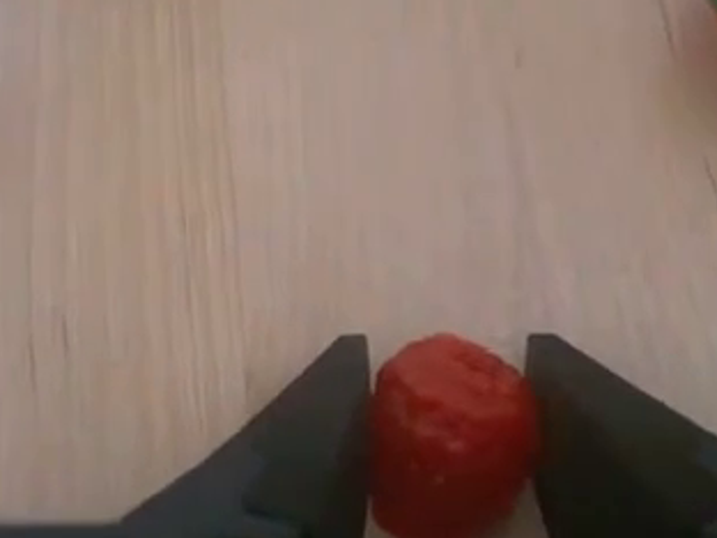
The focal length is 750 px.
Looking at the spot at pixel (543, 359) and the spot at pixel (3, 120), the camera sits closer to the spot at pixel (543, 359).
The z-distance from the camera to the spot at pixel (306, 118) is 11.0 cm.
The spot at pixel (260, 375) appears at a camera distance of 10.2 cm.
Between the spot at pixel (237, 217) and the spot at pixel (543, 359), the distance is 4.7 cm.
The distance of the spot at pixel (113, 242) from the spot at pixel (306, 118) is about 3.4 cm.
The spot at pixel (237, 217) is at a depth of 10.8 cm.
